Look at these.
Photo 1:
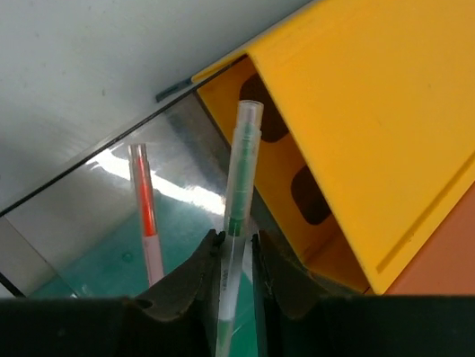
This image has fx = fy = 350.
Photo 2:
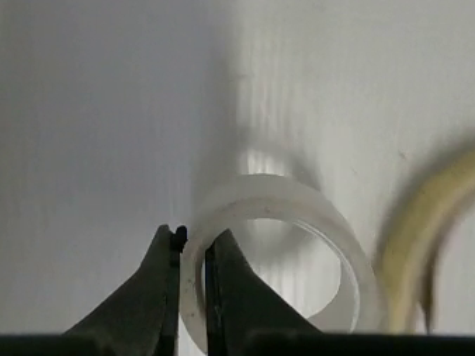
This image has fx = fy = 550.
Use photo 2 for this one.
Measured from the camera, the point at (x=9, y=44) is 148 millimeters away.
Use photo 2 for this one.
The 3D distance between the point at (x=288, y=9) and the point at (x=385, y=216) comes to 70 millimeters.
